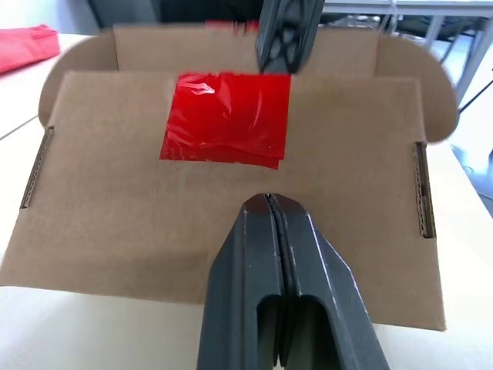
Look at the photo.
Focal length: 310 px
the red tape at column 228, row 117 grasp width (cm)	4
the red tape at column 228, row 117 z distance from camera (cm)	11
